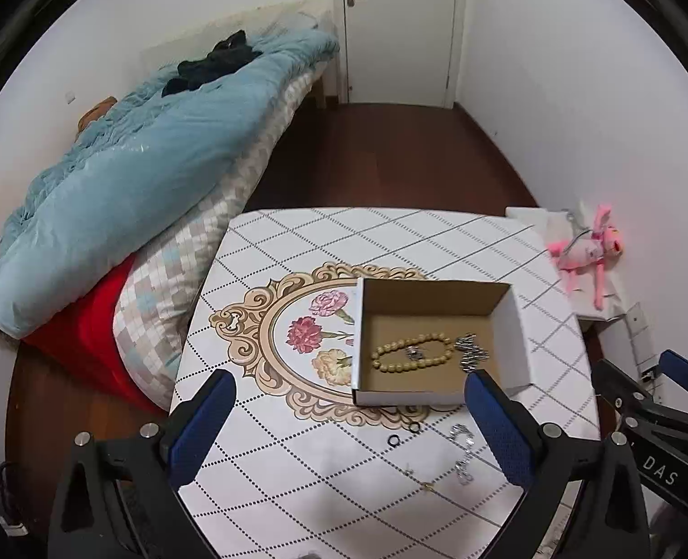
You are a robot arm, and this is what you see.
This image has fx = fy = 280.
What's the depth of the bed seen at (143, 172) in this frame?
343 millimetres
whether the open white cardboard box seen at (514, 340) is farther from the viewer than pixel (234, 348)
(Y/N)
N
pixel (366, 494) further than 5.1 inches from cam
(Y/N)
Y
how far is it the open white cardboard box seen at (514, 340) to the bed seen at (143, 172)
577 millimetres
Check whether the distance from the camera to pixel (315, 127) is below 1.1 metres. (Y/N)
N
